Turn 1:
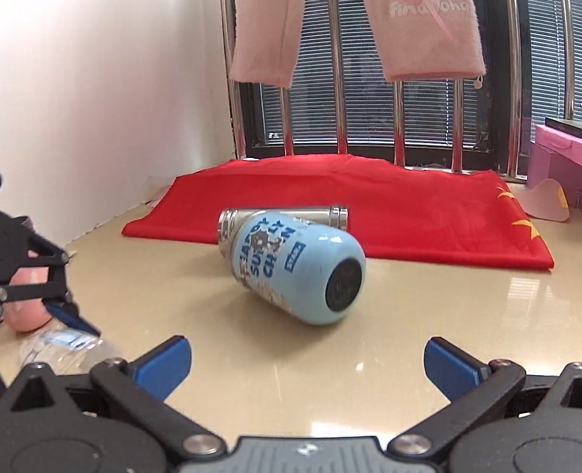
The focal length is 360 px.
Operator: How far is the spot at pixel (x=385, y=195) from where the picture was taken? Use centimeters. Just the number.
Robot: 54.4
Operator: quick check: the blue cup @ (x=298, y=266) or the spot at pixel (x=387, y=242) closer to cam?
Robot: blue cup @ (x=298, y=266)
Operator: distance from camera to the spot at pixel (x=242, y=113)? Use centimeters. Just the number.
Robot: 86.5
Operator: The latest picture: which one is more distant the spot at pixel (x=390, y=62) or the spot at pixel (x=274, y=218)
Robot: spot at pixel (x=390, y=62)
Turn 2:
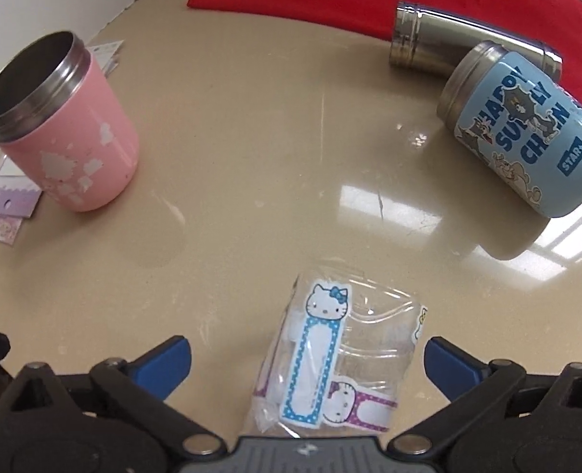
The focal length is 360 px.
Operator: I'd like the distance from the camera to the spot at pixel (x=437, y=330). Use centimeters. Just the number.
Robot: 19.3
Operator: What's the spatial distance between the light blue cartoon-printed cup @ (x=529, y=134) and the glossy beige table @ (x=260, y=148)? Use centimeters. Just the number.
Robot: 18.1
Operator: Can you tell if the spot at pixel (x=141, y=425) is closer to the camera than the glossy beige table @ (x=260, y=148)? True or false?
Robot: true
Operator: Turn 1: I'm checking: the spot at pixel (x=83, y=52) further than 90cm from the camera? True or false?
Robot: false
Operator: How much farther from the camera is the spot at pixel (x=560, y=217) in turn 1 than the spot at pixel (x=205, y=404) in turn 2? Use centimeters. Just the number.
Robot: 27.7
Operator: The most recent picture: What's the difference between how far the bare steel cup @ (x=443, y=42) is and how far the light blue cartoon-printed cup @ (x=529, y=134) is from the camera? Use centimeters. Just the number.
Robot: 6.5
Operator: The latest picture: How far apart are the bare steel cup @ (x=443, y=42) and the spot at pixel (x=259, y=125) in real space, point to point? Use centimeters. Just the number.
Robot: 16.2
